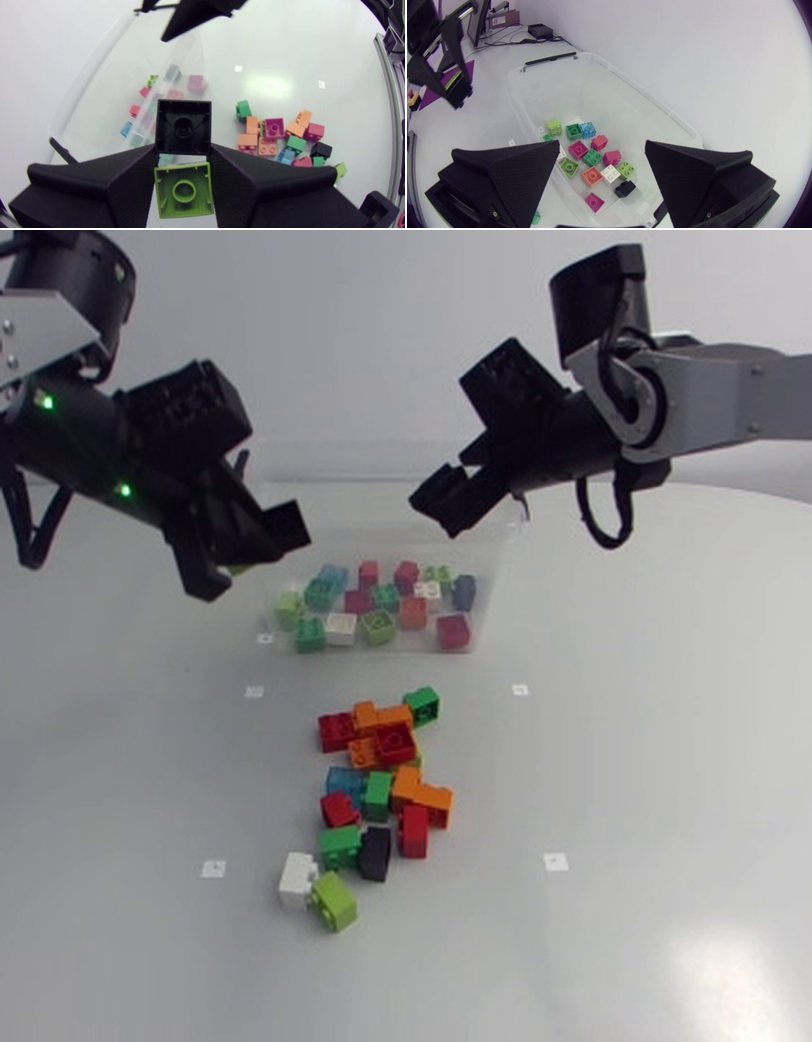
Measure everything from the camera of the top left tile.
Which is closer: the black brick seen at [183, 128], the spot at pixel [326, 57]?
black brick seen at [183, 128]

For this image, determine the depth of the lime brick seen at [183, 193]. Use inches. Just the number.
3.7

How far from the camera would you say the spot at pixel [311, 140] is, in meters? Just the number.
0.273

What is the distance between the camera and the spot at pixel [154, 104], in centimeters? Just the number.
18.1

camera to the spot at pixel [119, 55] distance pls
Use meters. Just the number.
0.311

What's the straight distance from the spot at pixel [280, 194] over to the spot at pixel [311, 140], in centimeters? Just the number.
29.2

